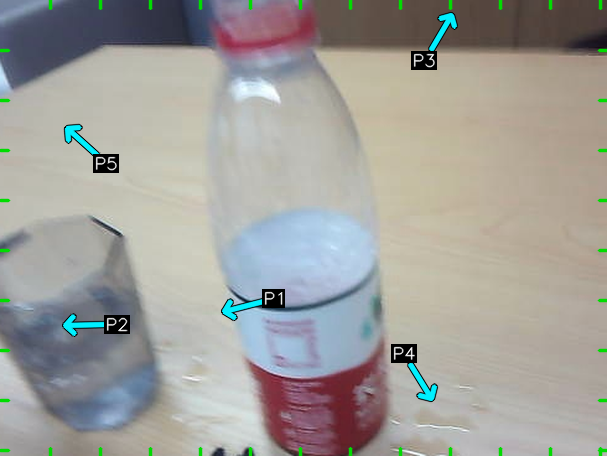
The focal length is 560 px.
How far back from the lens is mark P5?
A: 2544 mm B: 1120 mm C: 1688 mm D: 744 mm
D: 744 mm
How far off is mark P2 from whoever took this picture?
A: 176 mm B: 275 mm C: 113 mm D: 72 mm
B: 275 mm
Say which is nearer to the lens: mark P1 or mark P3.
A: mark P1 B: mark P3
A: mark P1
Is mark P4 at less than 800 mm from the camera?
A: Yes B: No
A: Yes
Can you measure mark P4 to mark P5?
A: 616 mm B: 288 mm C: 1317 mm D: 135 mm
A: 616 mm
